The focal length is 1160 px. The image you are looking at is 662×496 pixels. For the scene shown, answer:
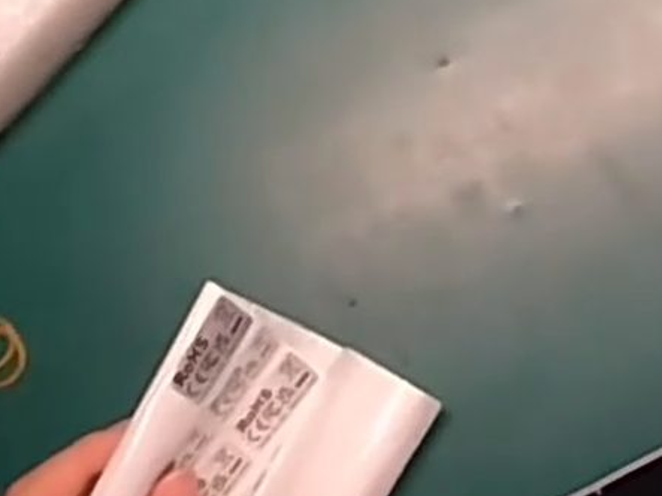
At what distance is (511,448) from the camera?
1.255 ft

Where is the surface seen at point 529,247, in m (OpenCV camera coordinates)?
(0.066, 0.000, 0.388)

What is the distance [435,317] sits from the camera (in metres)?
0.390

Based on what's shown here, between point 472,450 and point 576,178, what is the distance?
0.096 metres

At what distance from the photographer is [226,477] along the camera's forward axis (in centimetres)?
37.9

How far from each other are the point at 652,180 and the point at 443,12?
0.091 metres

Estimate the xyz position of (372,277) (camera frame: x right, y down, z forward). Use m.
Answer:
(0.014, 0.010, 0.398)

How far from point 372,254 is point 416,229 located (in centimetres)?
1.7

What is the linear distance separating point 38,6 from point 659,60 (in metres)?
0.209

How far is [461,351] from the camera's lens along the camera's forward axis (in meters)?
0.387

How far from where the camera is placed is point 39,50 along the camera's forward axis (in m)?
0.399

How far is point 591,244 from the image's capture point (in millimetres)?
387

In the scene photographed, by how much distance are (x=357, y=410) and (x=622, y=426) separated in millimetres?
88

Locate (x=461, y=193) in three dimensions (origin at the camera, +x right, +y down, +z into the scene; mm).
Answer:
(44, -18, 393)

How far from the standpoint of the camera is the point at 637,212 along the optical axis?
386 millimetres

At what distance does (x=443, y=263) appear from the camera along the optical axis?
391 mm

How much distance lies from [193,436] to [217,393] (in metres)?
0.016

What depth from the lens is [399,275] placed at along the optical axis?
0.395 meters
